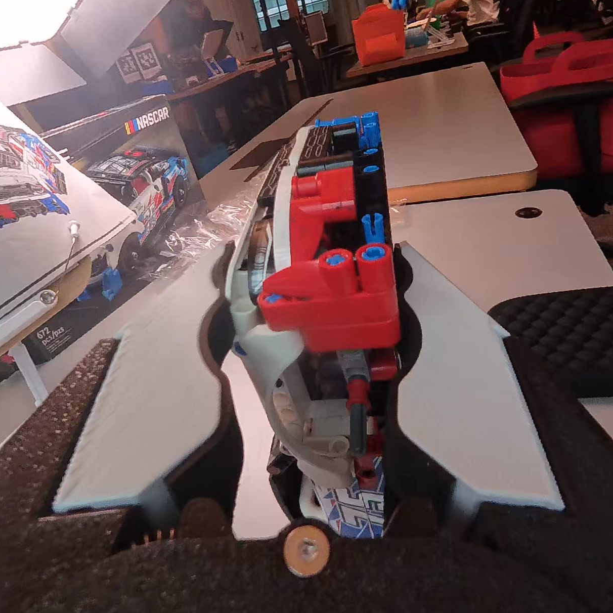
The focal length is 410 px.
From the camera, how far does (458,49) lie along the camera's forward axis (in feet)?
7.49

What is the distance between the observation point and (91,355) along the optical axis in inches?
3.52

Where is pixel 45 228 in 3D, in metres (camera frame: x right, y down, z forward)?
(-0.237, -0.072, 0.380)

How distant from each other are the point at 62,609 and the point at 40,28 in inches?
29.50

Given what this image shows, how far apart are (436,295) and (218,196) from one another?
872 mm

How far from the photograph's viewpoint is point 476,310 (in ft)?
0.33

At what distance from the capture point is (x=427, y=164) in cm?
76.3

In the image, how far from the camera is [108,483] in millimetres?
66

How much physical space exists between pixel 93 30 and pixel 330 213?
0.68 metres

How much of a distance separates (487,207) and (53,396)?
67.1 cm

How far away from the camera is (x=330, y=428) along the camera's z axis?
12.2cm

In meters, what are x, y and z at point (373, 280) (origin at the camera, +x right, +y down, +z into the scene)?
(0.015, -0.006, 0.088)

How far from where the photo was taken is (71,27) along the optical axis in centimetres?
58.6

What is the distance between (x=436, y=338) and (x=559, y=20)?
5.73 metres

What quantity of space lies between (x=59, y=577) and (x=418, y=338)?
0.249ft

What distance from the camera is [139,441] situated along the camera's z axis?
0.07 meters

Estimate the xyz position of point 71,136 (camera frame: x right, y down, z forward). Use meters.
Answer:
(-0.321, -0.235, 0.565)

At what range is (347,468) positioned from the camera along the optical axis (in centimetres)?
13.0
